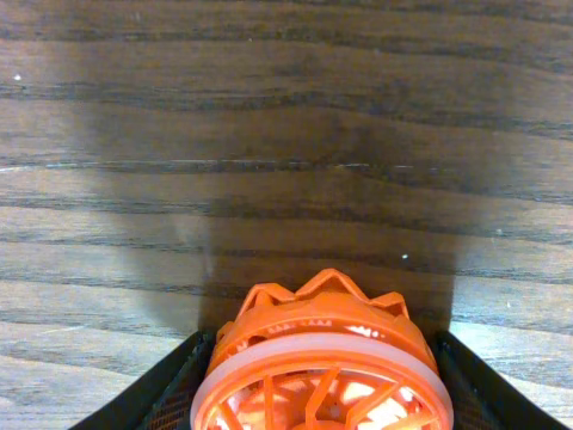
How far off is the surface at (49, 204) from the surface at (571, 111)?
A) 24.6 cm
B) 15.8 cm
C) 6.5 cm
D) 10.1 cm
D) 10.1 cm
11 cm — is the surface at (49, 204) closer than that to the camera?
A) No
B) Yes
B) Yes
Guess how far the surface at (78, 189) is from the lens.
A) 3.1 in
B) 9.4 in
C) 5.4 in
A) 3.1 in
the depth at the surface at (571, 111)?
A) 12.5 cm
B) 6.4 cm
B) 6.4 cm
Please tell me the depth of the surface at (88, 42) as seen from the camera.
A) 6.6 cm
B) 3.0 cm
A) 6.6 cm
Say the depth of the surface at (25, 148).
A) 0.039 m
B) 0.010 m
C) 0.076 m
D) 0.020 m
C) 0.076 m
